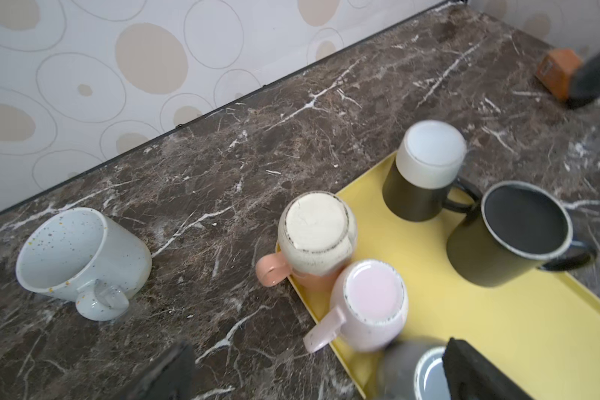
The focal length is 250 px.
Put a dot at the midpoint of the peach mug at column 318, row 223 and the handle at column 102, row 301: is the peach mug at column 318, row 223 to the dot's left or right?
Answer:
right
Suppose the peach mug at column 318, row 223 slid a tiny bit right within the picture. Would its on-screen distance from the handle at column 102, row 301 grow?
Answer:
yes
